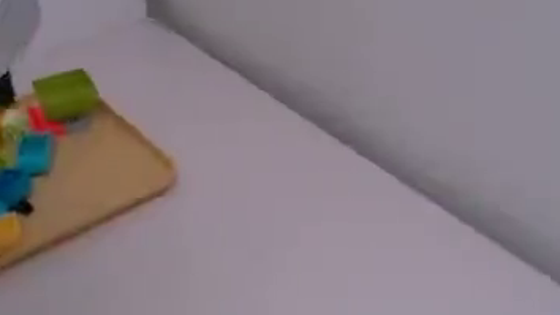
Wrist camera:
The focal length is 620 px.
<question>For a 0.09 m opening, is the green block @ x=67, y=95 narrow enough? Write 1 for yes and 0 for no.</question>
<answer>1</answer>
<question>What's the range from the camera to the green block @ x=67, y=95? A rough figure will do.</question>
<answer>Around 0.71 m.</answer>
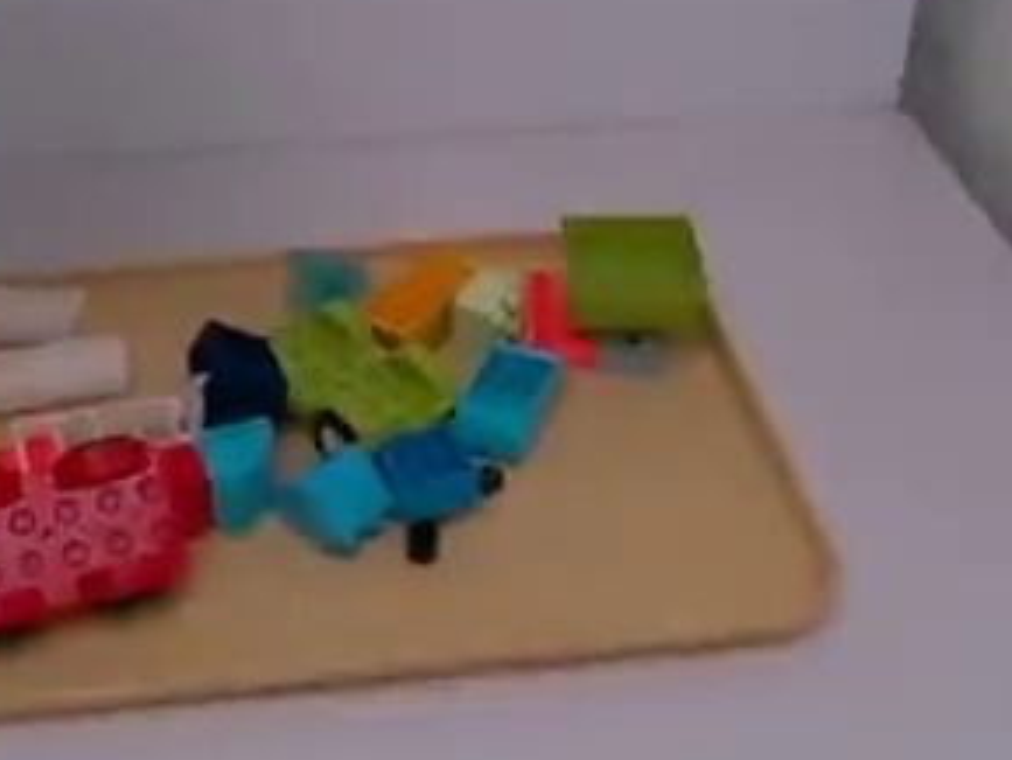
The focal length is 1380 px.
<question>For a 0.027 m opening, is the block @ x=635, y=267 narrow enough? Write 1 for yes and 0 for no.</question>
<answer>0</answer>
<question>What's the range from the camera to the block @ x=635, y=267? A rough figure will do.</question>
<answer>Around 0.64 m.</answer>
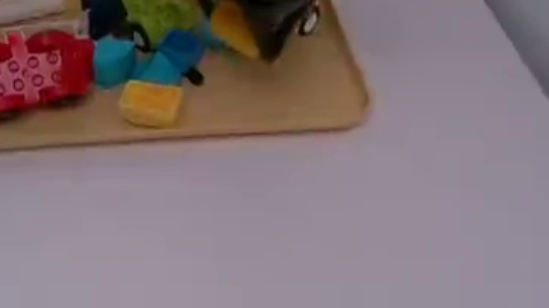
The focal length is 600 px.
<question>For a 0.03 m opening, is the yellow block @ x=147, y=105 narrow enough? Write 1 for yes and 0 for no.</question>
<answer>0</answer>
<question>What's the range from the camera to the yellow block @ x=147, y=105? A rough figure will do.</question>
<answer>Around 0.49 m.</answer>
